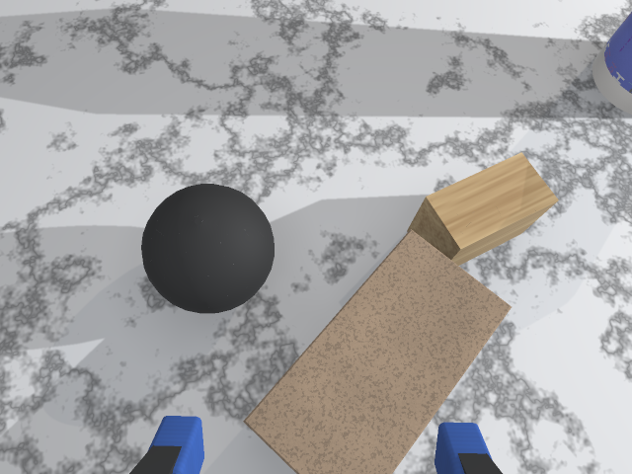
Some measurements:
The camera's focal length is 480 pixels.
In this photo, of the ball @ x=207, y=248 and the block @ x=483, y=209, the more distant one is the block.
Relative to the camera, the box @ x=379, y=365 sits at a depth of 8 inches.
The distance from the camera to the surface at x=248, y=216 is 9 inches.
